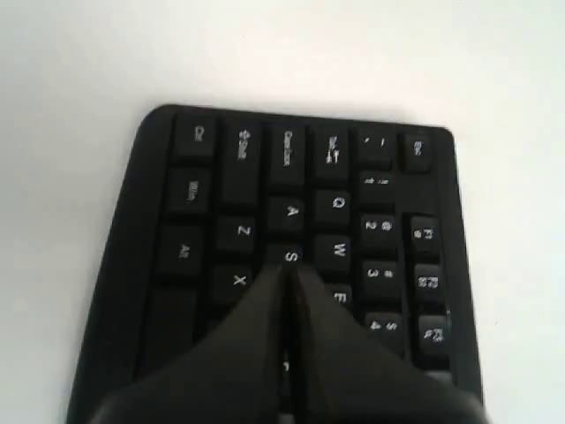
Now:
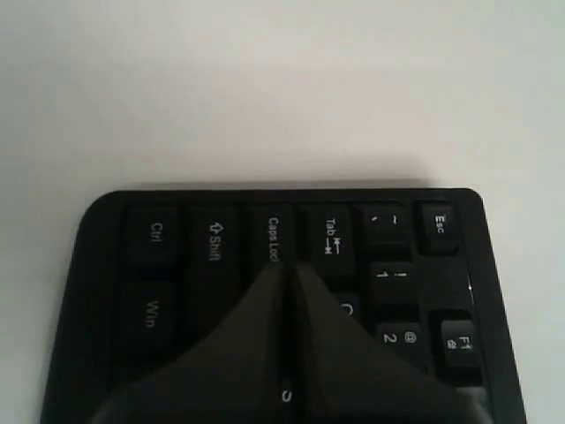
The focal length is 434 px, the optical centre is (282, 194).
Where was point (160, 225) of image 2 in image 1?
[202, 129]
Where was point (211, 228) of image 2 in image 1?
[241, 134]
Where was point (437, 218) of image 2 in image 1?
[416, 143]
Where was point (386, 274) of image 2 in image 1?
[372, 179]
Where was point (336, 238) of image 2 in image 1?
[336, 151]
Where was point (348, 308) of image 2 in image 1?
[340, 202]
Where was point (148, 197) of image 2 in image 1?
[193, 110]
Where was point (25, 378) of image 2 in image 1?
[90, 234]
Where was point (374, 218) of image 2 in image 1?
[367, 139]
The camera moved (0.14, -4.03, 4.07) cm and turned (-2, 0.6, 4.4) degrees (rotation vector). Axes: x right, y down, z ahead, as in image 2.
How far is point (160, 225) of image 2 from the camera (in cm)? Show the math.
Match in image 1: (202, 129)
Lens distortion: small
With the camera's turn undone = (202, 129) rotated by (2, -0.6, -4.4) degrees = (191, 120)
Shift in y = 120 - 225 = -105 px
Pixels from centre = 120 - 194 = -74 px
Depth = (focal length * move down - pixels from centre * move ahead) / shift = (434 * (-4.03) - (-74) * 4.07) / (-105) = (-1749.02 - (-301.18)) / (-105) = -1447.84 / (-105) = 13.8 cm
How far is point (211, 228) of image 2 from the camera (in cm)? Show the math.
Match in image 1: (241, 134)
Lens distortion: small
With the camera's turn undone = (241, 134) rotated by (2, -0.6, -4.4) degrees = (231, 122)
Shift in y = 122 - 228 = -106 px
Pixels from centre = 122 - 194 = -72 px
Depth = (focal length * move down - pixels from centre * move ahead) / shift = (434 * (-4.03) - (-72) * 4.07) / (-106) = (-1749.02 - (-293.04)) / (-106) = -1455.98 / (-106) = 13.7 cm
